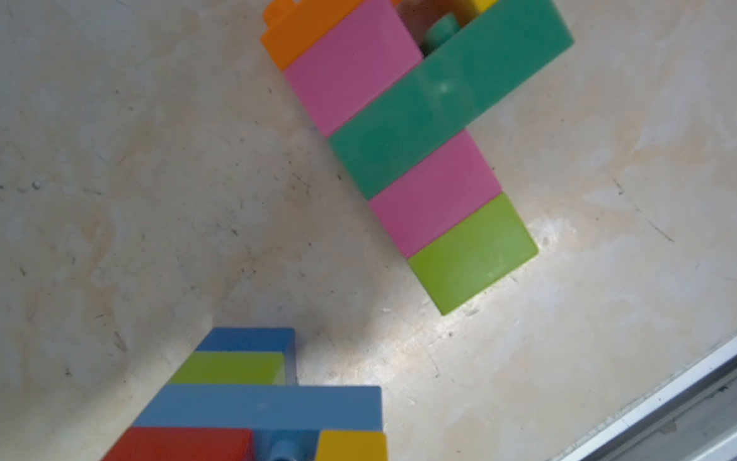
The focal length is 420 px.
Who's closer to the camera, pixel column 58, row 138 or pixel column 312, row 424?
That would be pixel column 312, row 424.

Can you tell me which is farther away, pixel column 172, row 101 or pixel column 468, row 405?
Pixel column 468, row 405 is further away.

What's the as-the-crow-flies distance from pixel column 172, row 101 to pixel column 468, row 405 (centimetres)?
Roughly 14.5 centimetres in a straight line.

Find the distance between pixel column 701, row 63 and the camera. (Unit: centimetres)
Estimated at 13.5 centimetres.

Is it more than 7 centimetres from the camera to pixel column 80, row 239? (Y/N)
Y

